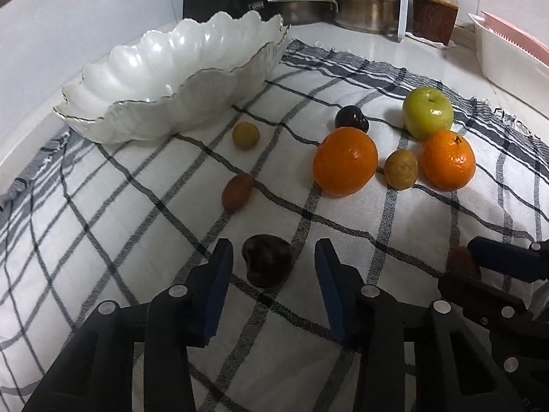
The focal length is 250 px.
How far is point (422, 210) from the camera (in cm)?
14.8
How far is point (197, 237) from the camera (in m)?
0.153
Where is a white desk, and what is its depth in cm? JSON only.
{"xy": [410, 57], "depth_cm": 32.7}
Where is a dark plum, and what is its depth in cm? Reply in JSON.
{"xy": [267, 260], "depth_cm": 11.9}
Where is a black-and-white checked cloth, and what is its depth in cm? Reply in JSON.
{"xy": [123, 270], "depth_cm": 13.8}
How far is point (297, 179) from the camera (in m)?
0.176
